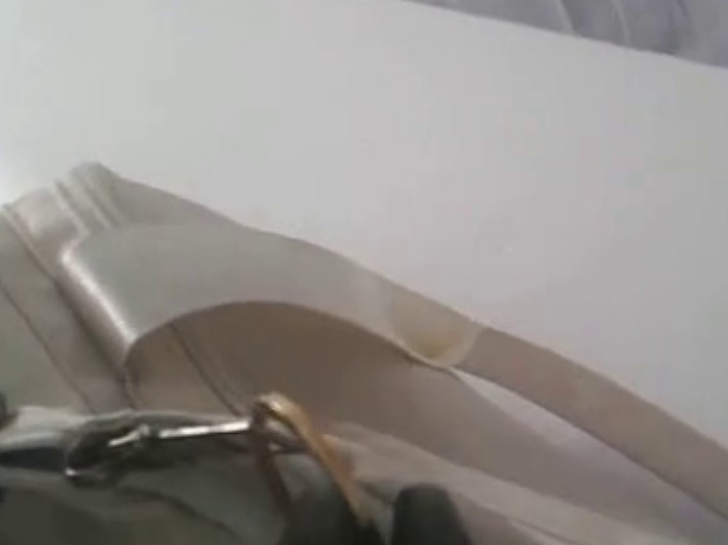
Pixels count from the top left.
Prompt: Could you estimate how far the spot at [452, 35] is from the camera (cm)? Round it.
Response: 49 cm

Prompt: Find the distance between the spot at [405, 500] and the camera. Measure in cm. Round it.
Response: 11 cm

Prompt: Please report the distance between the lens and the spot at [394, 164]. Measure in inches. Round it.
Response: 18 in

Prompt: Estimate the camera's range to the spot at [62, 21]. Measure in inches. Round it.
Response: 26 in

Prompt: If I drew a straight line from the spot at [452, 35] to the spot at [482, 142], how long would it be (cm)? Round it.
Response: 7 cm

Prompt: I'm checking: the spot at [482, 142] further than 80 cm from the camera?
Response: no

